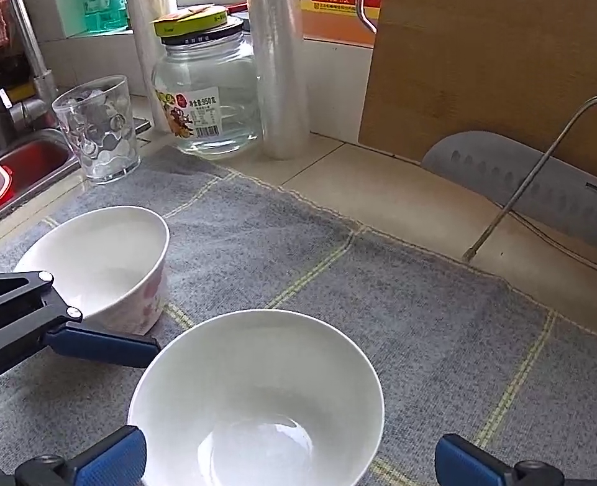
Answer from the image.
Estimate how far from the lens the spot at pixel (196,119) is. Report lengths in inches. 17.1 in.
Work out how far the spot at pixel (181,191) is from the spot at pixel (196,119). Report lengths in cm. 7.7 cm.
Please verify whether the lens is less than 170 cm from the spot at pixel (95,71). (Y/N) Y.
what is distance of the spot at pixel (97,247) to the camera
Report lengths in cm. 30.2 cm.
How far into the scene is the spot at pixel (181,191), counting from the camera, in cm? 41.0 cm.
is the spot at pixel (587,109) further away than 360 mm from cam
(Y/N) N.
